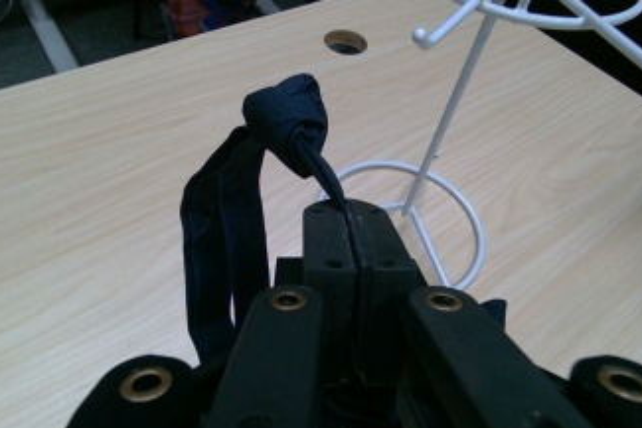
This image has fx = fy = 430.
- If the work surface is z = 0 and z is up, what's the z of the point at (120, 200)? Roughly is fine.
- around 0 mm
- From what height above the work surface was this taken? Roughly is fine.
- around 275 mm
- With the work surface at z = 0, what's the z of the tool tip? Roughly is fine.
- around 182 mm
